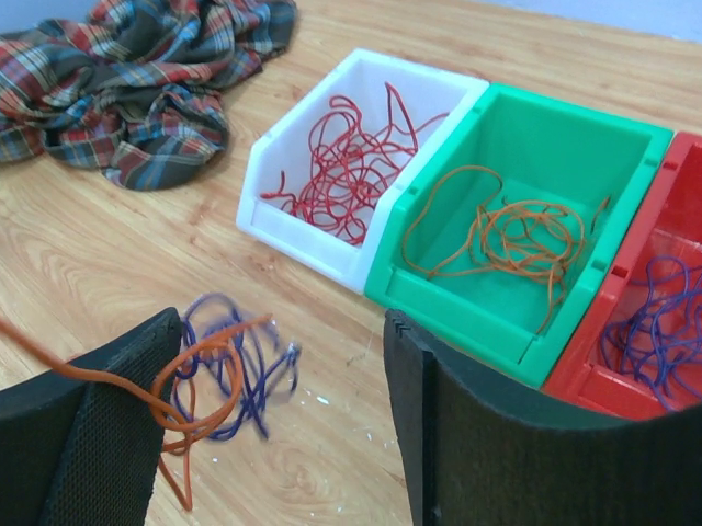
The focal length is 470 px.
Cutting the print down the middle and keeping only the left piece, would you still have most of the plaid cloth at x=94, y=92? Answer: yes
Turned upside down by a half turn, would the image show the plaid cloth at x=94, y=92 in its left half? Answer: no
